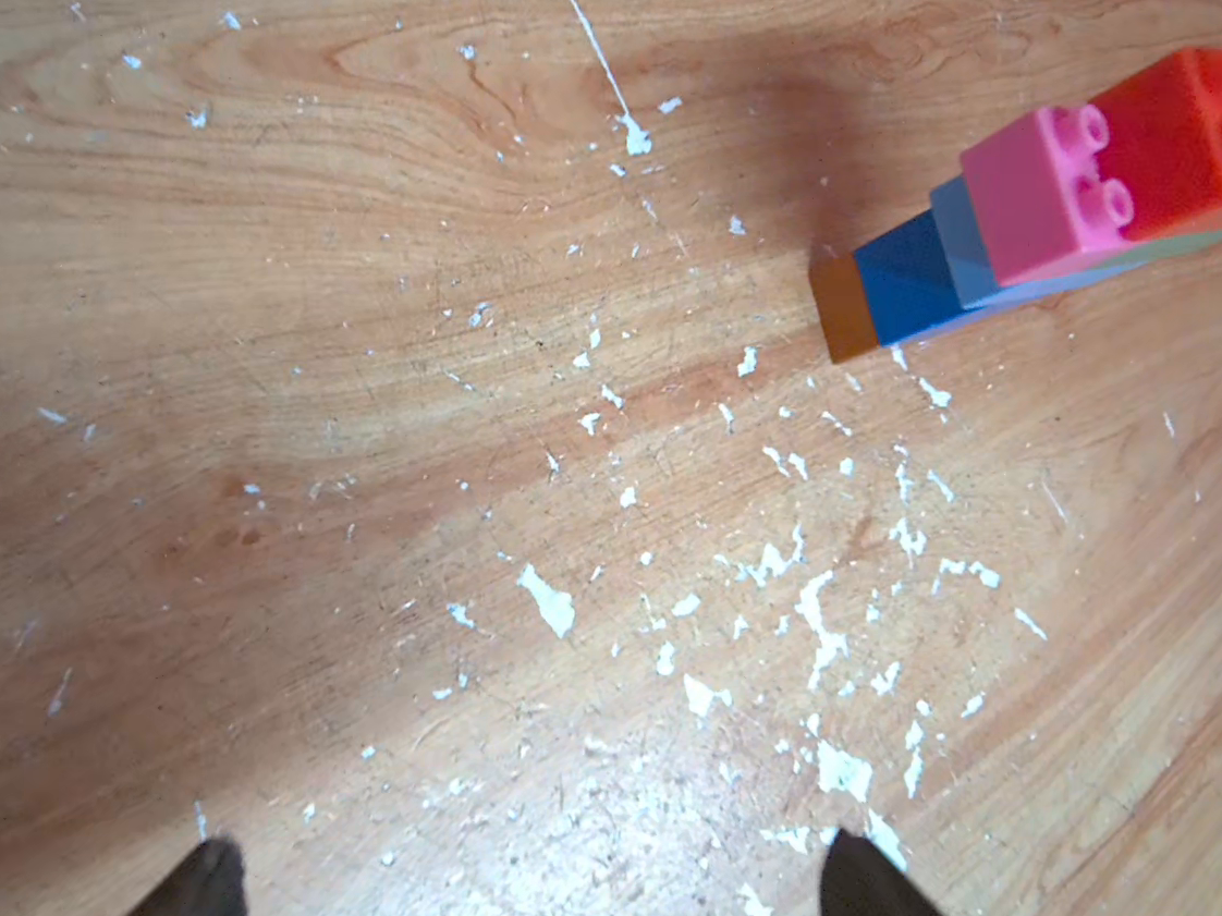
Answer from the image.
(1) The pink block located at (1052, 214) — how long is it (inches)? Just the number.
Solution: 1.4
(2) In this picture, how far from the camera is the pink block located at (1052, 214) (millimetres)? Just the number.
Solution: 164
